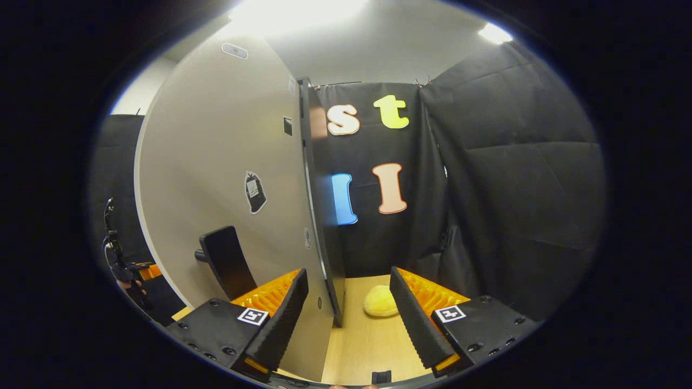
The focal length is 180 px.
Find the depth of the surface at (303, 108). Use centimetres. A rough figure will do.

It's about 34 centimetres away.

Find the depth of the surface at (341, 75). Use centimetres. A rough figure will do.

It's about 92 centimetres away.

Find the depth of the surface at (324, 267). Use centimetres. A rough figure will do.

It's about 41 centimetres away.

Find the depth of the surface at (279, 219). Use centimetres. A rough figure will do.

It's about 25 centimetres away.

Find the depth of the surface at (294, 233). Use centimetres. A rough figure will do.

It's about 29 centimetres away.

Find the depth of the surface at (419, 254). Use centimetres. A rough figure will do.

It's about 94 centimetres away.

